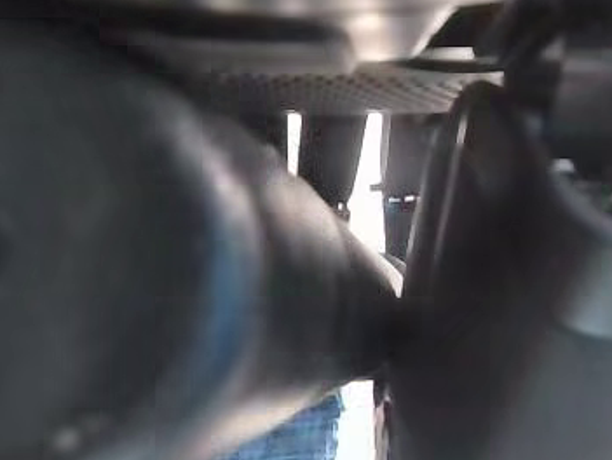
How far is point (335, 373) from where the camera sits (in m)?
0.090

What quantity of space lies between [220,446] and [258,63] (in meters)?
0.046

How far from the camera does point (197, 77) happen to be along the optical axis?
2.65 inches

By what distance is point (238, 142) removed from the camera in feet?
0.228

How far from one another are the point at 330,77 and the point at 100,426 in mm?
65

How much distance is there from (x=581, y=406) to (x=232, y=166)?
5.0cm

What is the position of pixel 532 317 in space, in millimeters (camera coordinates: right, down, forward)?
(25, 10, 58)

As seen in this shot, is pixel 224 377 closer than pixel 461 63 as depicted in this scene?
Yes

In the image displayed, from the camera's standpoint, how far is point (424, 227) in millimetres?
72

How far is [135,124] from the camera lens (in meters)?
0.058

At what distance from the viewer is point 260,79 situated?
0.263ft

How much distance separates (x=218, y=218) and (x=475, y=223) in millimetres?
29

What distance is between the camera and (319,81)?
0.091 metres

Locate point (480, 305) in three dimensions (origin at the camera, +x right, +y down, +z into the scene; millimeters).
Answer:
(21, 9, 63)

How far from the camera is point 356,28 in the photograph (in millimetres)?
58

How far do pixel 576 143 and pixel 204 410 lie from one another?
0.049m

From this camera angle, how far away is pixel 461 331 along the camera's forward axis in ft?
0.217

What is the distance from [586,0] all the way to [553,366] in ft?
0.125

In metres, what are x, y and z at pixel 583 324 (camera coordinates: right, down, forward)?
(0.029, 0.010, 0.056)

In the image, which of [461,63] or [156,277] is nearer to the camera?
[156,277]
